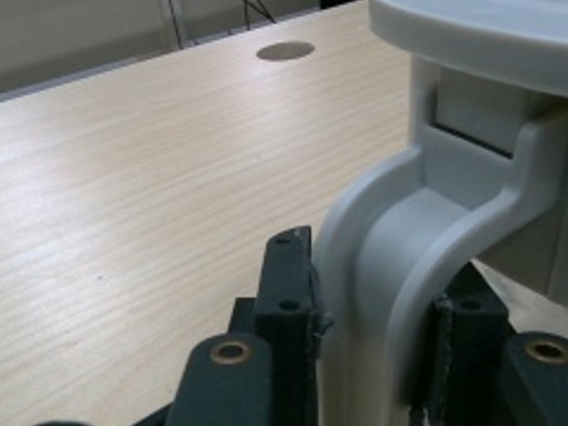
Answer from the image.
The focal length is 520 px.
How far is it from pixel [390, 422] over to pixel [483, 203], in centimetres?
3.8
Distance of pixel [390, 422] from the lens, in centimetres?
8.1
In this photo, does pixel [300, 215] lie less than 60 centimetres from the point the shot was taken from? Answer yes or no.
yes
